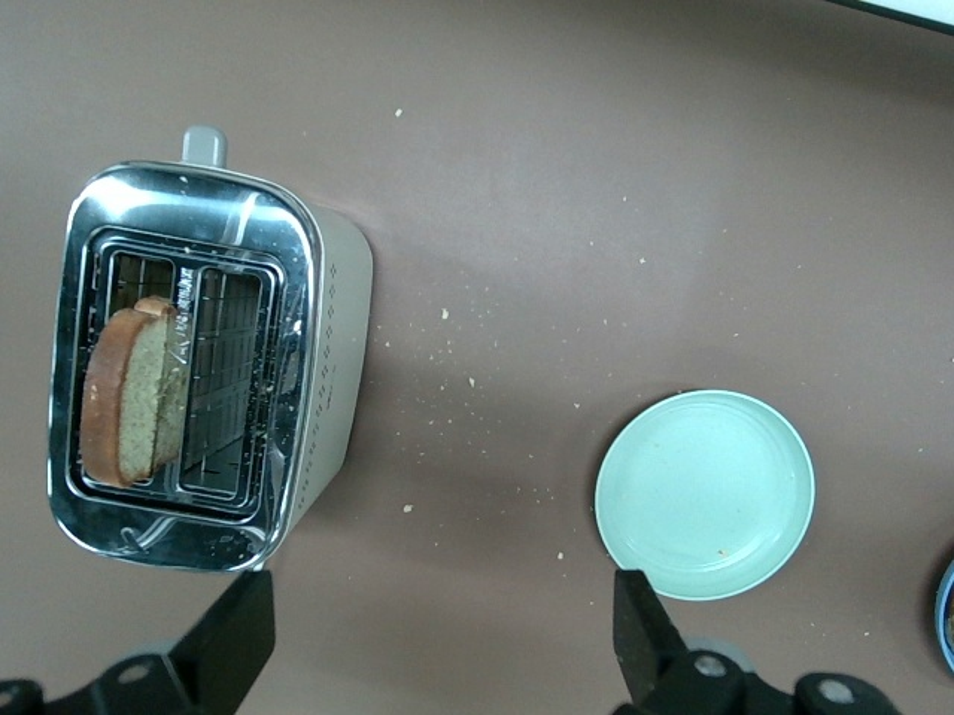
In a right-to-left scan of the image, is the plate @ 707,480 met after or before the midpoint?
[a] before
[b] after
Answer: [a] before
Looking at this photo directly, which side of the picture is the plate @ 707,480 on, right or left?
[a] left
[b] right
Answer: [b] right
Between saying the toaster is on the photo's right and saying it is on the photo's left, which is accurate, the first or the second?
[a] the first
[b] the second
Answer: [b] the second
